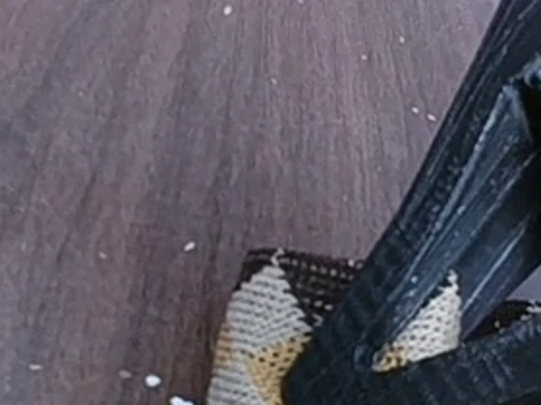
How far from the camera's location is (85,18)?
14.6 cm

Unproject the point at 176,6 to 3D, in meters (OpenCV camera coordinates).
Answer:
(-0.024, -0.050, 0.160)

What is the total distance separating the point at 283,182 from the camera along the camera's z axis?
14.8 cm

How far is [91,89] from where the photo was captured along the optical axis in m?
0.138

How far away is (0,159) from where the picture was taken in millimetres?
121

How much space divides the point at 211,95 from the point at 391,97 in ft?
0.181

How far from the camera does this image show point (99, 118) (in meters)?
0.135

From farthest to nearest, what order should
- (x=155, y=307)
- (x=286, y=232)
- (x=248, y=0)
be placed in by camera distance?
1. (x=248, y=0)
2. (x=286, y=232)
3. (x=155, y=307)

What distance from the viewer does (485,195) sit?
0.314 ft

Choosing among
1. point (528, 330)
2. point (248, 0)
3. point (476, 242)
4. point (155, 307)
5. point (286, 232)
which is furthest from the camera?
point (248, 0)

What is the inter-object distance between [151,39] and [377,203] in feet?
0.221

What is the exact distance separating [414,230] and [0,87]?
89mm

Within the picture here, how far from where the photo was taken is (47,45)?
0.138 meters

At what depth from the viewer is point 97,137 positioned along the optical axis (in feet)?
0.435

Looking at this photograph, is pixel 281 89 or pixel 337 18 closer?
pixel 281 89

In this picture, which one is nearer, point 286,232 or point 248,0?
point 286,232

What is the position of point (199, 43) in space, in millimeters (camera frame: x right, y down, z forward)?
(-17, -39, 158)

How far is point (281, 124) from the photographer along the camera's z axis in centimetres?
15.6

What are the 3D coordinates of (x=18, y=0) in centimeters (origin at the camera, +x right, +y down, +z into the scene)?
(-5.8, -4.8, 14.0)

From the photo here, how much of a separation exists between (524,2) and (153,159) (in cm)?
8.0

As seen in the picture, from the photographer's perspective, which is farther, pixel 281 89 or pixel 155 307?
pixel 281 89

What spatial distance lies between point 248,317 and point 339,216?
0.169ft

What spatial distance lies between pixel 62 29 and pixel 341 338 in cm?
9.6
